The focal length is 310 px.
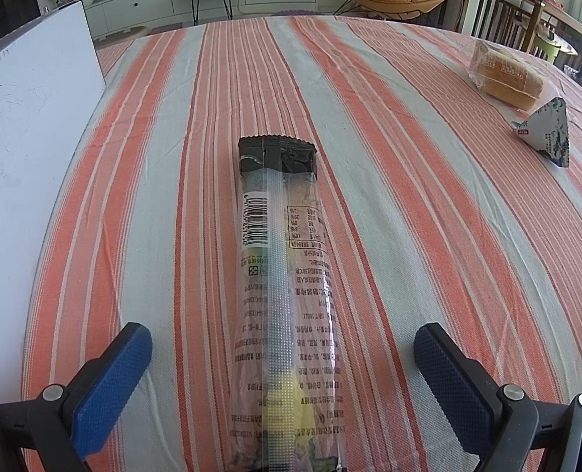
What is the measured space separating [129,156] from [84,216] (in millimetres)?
51

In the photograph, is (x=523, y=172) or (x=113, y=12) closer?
(x=523, y=172)

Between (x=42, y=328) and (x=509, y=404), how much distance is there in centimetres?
17.8

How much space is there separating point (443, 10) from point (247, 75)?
256.1 centimetres

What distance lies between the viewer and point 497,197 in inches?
6.30

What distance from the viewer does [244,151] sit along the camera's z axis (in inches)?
6.27

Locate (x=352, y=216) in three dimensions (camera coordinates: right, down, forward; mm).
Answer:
(30, -9, 147)

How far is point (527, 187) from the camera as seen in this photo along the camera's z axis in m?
0.169

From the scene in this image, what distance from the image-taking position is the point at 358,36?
12.64 inches

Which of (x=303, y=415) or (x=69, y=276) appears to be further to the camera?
(x=69, y=276)

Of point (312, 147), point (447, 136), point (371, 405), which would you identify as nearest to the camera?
point (371, 405)

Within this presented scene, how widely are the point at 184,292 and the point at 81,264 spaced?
2.37 inches

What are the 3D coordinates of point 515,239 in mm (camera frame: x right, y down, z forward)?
(128, 2, 142)

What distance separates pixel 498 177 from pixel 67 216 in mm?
272

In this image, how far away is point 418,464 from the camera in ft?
0.267

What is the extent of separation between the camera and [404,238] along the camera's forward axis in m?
0.140

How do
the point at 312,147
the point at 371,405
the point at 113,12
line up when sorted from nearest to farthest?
1. the point at 371,405
2. the point at 312,147
3. the point at 113,12

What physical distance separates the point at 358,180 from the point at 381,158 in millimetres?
27

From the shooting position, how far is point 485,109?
22.6cm

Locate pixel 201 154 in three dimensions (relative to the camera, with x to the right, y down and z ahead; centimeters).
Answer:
(-5.3, -4.8, 17.3)

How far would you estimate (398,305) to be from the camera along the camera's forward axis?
12.0 centimetres

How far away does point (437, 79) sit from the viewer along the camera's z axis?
0.844ft

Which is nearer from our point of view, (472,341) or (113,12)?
(472,341)
